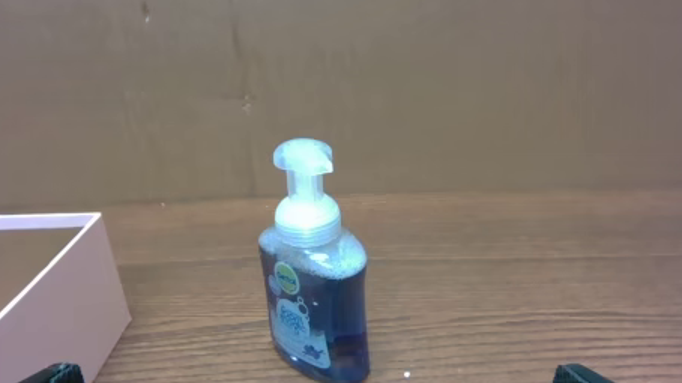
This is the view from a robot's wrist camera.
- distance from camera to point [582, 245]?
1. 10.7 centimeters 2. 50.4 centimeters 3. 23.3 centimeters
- 2
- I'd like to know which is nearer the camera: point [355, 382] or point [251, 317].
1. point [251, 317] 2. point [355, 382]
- 2
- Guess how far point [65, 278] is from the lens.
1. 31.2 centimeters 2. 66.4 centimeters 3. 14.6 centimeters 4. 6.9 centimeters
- 1
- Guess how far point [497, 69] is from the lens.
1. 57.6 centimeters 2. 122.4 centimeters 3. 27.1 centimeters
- 1
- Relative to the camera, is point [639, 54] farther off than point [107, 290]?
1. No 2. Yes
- 2
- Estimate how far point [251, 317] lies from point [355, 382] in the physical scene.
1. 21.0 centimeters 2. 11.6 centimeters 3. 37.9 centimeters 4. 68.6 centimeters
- 2
